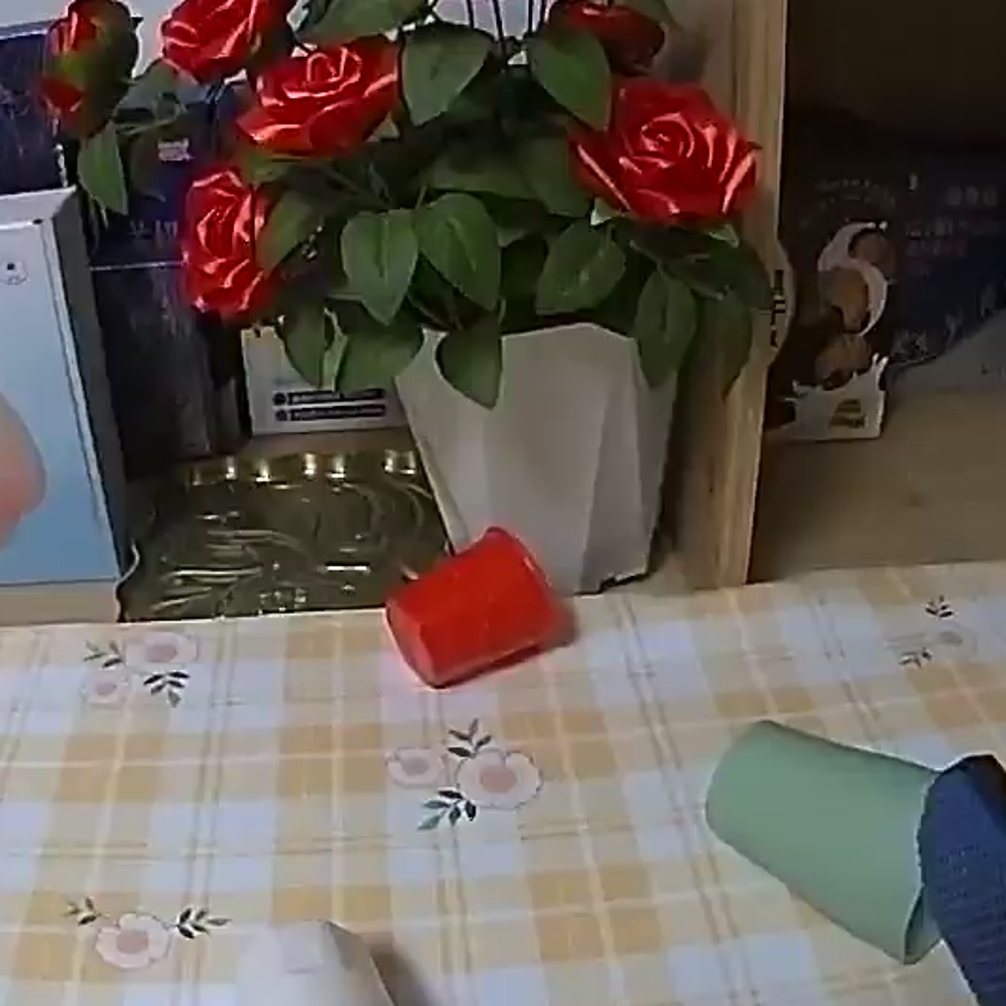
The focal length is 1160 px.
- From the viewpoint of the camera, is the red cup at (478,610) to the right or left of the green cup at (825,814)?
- Left
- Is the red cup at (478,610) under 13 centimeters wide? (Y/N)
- Y
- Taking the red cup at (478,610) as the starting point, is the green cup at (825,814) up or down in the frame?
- Down
